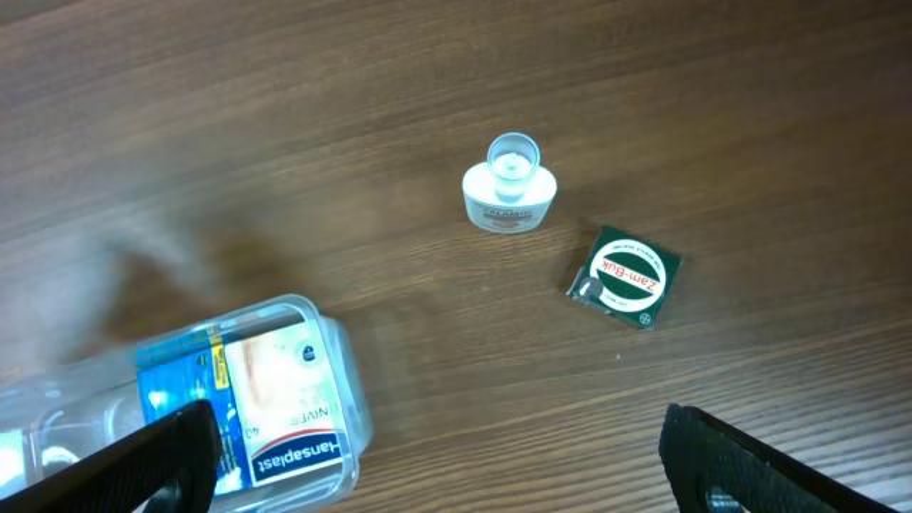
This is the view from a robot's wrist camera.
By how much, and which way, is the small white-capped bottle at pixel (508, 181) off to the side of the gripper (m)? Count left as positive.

-0.033

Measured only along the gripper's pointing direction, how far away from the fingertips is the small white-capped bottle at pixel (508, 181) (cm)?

20.3

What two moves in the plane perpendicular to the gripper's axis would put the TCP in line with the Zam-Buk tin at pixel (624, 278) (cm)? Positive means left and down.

(-13.2, 9.4)

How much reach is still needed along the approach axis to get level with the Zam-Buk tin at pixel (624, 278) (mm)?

246

